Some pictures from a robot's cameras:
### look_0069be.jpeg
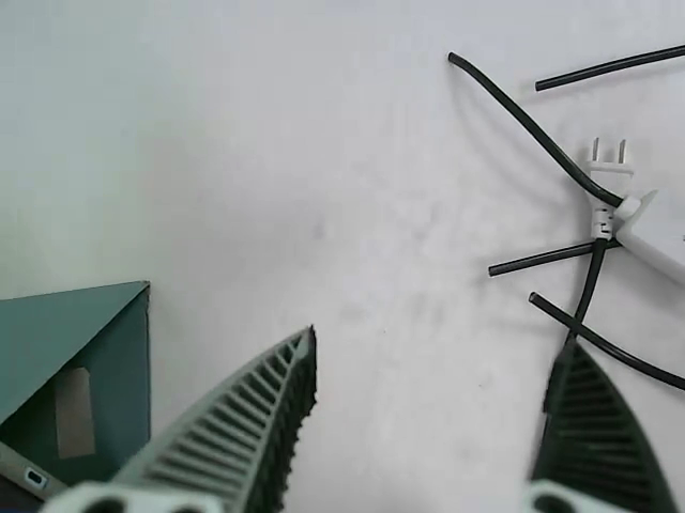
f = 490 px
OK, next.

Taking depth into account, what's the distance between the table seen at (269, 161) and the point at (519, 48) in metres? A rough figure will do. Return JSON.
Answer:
{"estimate_m": 0.14}
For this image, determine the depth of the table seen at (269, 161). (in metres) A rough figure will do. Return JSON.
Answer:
{"estimate_m": 0.26}
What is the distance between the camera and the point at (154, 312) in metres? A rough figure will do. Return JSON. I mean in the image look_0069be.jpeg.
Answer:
{"estimate_m": 0.26}
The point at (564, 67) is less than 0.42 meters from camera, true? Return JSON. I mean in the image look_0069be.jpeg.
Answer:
{"estimate": true}
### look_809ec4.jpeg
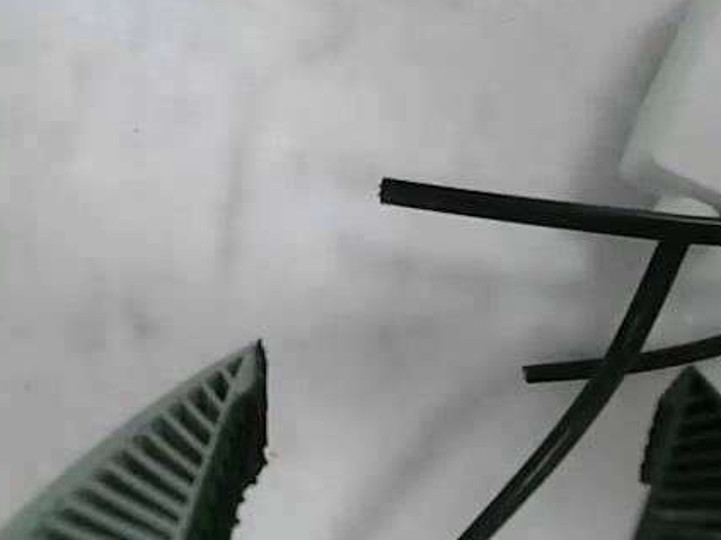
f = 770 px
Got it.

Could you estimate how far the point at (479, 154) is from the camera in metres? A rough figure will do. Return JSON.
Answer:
{"estimate_m": 0.15}
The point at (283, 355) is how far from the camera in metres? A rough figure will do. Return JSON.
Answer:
{"estimate_m": 0.15}
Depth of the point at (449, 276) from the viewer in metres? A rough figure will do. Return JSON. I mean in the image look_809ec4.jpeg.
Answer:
{"estimate_m": 0.15}
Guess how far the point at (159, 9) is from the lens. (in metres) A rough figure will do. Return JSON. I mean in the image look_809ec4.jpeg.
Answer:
{"estimate_m": 0.15}
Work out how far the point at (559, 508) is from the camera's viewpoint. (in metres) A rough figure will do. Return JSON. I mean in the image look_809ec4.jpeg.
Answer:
{"estimate_m": 0.15}
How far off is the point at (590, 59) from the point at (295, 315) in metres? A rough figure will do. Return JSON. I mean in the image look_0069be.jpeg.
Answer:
{"estimate_m": 0.19}
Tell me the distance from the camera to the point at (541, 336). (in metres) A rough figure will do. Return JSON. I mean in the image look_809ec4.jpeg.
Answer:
{"estimate_m": 0.15}
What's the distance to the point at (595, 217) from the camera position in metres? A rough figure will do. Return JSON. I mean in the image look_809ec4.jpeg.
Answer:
{"estimate_m": 0.13}
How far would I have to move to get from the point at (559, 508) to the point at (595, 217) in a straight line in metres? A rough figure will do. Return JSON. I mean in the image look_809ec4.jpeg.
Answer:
{"estimate_m": 0.06}
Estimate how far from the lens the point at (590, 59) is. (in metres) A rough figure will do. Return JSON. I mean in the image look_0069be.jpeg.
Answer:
{"estimate_m": 0.24}
